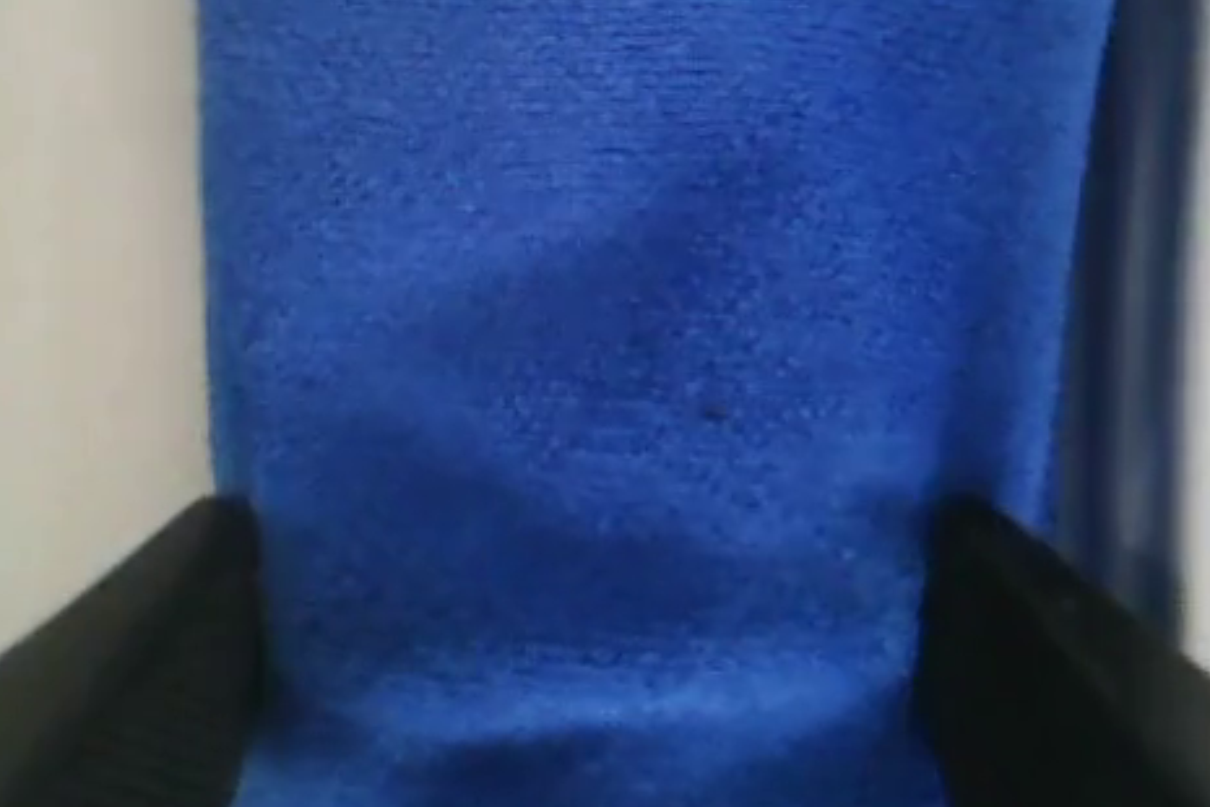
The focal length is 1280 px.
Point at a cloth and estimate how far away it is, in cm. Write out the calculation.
Location: (649, 279)
Endpoints: (209, 301), (1068, 301)
Span in the image = 1068 - 209 = 859 px
Real span ~ 7.4 cm
Depth = focal length * real span / span in the image = 1280 * 7.4 / 859 = 11.0 cm
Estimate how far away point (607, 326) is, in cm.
10.6
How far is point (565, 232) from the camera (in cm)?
10.5
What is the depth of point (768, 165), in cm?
10.5
